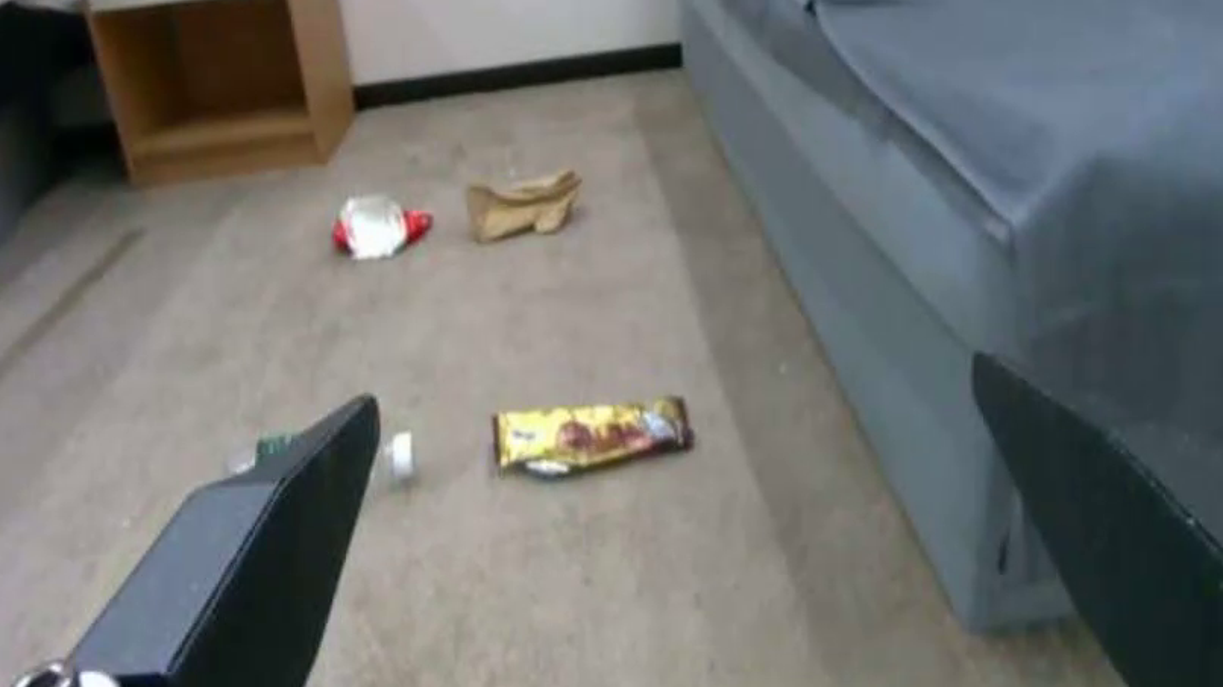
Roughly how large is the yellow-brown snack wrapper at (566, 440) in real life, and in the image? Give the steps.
Actual size ≈ 20.0 cm
Opposite edges: (495, 447), (690, 430)
Size in the image = √((690 − 495)² + (447 − 430)²) = 196 px
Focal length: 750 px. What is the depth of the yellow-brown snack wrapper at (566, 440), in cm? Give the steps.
Depth = focal length × actual size ÷ size in the image = 750 × 20.0 ÷ 196 = 76.5 cm
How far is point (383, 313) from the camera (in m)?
1.04
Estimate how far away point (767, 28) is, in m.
0.87
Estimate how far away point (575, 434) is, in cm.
77.7
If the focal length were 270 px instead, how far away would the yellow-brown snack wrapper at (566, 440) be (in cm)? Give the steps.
Depth = focal length × actual size ÷ size in the image = 270 × 20.0 ÷ 196 = 27.6 cm
